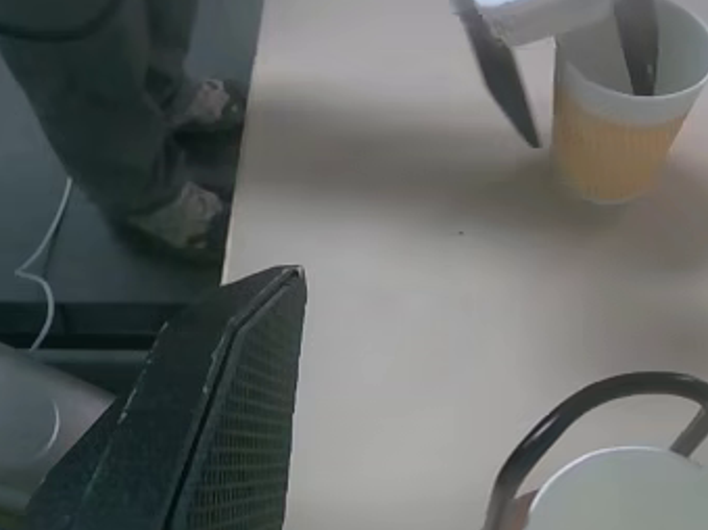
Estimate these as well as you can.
what is distance of the spot at x=521, y=5 to the camera
Use a full sentence.
Answer: The spot at x=521, y=5 has a depth from the camera of 10.5 inches.
Of the spot at x=700, y=255 and the spot at x=193, y=443, which has the smaller depth? Use a full sentence.
Answer: Of the spot at x=700, y=255 and the spot at x=193, y=443, the lower depth value goes to the spot at x=193, y=443.
Distance of the paper cup at x=625, y=113 from camera < 24 inches? (Y/N)
Answer: Y.
What distance is there between the paper cup at x=625, y=113 and the spot at x=193, y=443? Use a full sentence.
Answer: As the crow flies, the paper cup at x=625, y=113 to the spot at x=193, y=443 is 12.3 inches.
nearer the camera? the spot at x=76, y=86 or the spot at x=268, y=428
Use a full sentence.
Answer: Looking at the spot at x=76, y=86 and the spot at x=268, y=428, the camera sits closer to the spot at x=268, y=428.
Find the depth of the spot at x=420, y=336. Use a full sentence.
Answer: The spot at x=420, y=336 appears at a camera distance of 14.4 inches.
Distance of the spot at x=481, y=343 from the lens? Use a full sentence.
Answer: The camera sees the spot at x=481, y=343 at a depth of 14.3 inches.
Give an estimate of the distance between the spot at x=481, y=343 and the spot at x=521, y=5. Use a full sentence.
Answer: The distance of the spot at x=481, y=343 from the spot at x=521, y=5 is about 6.1 inches.
